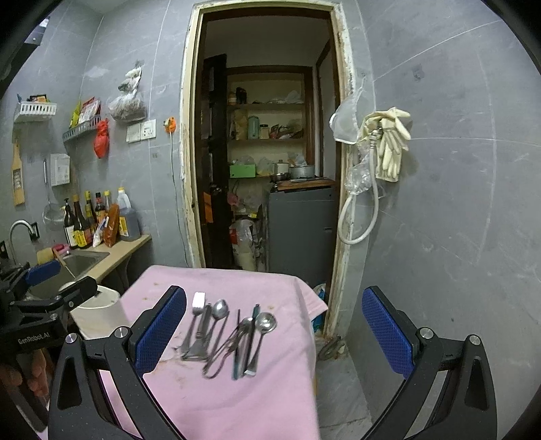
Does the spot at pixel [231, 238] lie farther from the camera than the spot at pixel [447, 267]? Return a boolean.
True
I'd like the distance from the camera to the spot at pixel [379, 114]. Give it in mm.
574 mm
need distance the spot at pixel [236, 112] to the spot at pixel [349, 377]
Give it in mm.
2339 mm
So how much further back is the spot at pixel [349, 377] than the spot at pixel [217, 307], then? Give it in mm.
431 mm
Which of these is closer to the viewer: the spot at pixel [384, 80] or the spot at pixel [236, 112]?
The spot at pixel [384, 80]
